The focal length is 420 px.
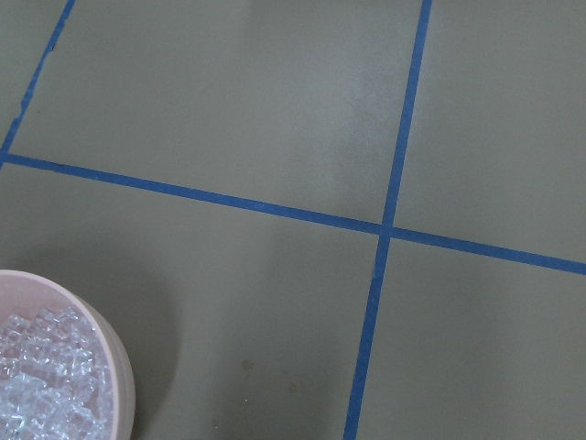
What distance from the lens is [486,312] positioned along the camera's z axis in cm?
36.0

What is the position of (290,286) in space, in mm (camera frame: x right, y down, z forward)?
(-3, 61, 380)

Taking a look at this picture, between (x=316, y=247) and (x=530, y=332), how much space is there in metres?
0.193

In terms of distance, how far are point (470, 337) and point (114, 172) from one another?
1.203 ft

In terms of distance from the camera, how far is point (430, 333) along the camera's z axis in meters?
0.359

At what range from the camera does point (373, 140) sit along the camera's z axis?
0.413 metres

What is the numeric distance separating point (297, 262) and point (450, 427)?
0.600ft

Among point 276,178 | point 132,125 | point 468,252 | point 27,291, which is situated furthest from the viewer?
point 132,125

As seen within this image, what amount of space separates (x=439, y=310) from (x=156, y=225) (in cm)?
27.1

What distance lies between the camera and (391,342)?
14.16 inches

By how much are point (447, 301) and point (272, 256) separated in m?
0.158

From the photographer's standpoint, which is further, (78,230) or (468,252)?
(78,230)

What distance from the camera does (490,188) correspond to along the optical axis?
39.0 centimetres

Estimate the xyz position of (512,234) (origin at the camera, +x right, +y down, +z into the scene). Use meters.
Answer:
(0.194, 0.014, 0.377)

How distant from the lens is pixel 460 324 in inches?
14.13

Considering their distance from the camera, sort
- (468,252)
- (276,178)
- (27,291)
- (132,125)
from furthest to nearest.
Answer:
(132,125)
(276,178)
(468,252)
(27,291)

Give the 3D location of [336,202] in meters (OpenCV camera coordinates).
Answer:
(0.040, -0.016, 0.399)

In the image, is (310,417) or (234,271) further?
(234,271)

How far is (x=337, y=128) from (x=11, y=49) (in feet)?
1.271

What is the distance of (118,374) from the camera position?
0.286m

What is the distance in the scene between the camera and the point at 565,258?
0.367 m

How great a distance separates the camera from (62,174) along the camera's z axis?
1.415 feet
